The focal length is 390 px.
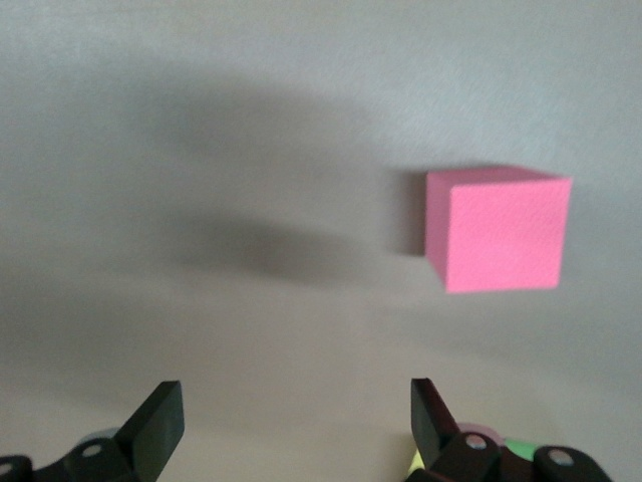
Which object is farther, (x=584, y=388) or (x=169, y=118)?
(x=584, y=388)

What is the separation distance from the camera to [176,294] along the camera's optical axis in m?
0.282

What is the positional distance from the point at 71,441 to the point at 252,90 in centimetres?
32.6

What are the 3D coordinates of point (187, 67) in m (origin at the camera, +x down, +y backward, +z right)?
(-0.106, -0.234, -0.083)

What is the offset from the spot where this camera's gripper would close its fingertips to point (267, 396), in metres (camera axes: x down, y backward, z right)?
(0.062, -0.143, -0.034)

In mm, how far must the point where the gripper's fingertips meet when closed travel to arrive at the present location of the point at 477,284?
113

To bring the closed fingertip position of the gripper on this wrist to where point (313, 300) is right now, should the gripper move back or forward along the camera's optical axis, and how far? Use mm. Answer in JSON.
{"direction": "forward", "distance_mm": 116}

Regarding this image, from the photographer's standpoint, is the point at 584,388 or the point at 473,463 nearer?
the point at 473,463

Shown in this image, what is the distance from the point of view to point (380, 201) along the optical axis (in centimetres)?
25.6

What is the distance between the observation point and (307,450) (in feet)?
1.056

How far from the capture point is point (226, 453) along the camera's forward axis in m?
0.326

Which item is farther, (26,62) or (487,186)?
(26,62)

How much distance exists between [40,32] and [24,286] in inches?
6.87

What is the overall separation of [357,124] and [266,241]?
98 millimetres

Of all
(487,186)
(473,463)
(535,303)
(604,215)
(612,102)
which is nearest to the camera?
(473,463)

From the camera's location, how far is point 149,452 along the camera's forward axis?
0.120 m

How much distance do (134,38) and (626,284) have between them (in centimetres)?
36.0

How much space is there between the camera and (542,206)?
19.7cm

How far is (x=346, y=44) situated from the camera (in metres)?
0.228

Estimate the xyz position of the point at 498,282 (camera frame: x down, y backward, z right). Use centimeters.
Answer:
(2.2, -21.1, 9.5)

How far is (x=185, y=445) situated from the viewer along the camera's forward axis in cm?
32.5

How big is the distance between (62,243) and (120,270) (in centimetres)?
4.4

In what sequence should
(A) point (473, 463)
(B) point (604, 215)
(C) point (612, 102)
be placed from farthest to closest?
(B) point (604, 215) → (C) point (612, 102) → (A) point (473, 463)

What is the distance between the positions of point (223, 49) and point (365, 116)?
9.4 cm

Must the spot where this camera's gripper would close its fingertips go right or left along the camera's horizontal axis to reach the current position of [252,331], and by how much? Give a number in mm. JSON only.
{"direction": "left", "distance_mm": 42}

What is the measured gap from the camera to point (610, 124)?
0.776ft

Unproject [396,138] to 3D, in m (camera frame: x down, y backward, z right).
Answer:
(-0.066, -0.243, 0.046)
